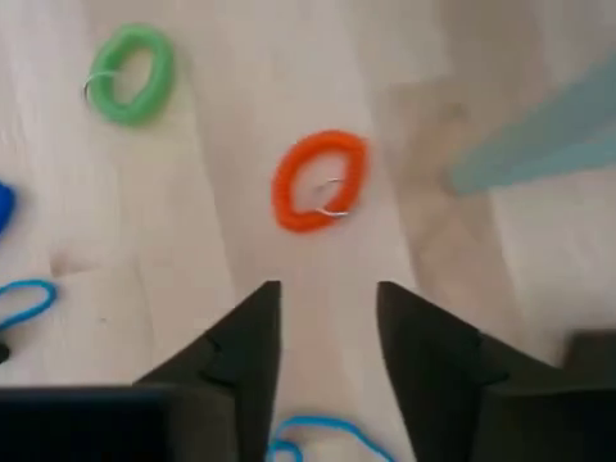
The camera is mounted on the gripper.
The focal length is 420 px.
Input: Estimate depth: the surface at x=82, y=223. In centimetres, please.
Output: 21.9cm
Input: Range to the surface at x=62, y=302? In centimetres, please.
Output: 21.7cm
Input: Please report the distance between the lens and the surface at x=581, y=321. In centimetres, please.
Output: 21.6cm
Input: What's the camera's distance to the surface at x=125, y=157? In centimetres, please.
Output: 22.1cm
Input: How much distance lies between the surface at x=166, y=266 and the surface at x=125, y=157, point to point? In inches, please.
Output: 2.5in
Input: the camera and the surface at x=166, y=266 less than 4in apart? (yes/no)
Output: No
